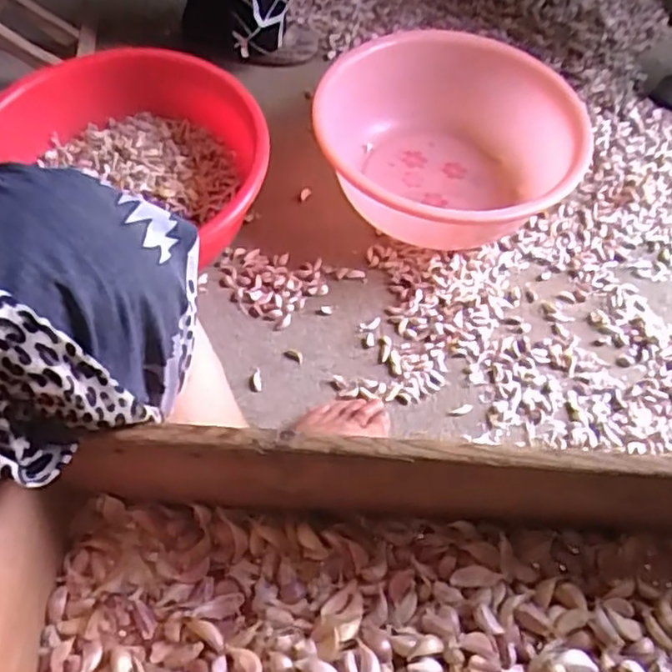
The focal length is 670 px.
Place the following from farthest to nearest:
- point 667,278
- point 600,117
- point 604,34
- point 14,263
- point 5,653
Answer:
point 604,34, point 600,117, point 667,278, point 5,653, point 14,263

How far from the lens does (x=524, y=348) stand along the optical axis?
84.9 centimetres

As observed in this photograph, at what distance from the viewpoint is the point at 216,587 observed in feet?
1.212

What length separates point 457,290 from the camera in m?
0.876

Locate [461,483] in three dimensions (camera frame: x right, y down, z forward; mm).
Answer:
(64, 75, 338)

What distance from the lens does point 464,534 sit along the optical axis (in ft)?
1.227

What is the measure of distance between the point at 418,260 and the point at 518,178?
0.214 metres

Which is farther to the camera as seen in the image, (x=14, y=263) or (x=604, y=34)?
(x=604, y=34)

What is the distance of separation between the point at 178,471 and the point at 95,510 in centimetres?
8.0

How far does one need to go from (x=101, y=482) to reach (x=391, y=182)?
73.6 centimetres

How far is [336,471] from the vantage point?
328 mm

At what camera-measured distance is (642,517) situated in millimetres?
364

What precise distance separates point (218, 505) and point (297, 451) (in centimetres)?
9.4

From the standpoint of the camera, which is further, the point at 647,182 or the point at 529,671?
the point at 647,182

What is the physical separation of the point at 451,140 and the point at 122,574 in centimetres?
84.8

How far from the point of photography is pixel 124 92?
0.995 m

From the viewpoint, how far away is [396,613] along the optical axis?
1.157 ft

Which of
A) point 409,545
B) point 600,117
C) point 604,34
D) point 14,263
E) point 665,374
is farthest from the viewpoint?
point 604,34

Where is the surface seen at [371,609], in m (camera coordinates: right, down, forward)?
(0.019, 0.147, 0.358)

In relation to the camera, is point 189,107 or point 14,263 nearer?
point 14,263

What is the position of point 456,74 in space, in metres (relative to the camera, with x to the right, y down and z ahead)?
(0.177, -0.384, 0.980)

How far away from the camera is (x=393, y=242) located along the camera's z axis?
0.931m

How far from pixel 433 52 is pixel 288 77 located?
11.87 inches
